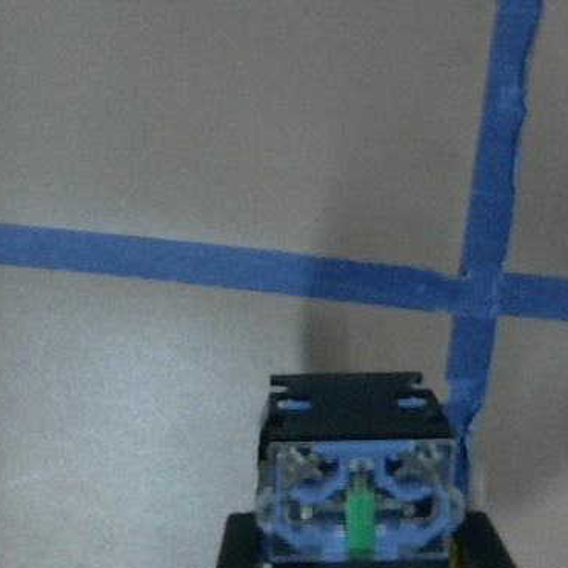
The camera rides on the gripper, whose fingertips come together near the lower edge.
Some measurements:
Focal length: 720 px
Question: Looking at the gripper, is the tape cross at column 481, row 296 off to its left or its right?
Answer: right

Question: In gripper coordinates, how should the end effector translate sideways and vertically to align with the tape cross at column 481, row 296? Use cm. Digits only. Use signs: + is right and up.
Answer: [2.8, 5.8]

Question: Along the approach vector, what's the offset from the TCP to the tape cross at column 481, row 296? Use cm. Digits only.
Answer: 0.6

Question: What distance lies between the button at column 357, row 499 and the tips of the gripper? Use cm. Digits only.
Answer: 3.2

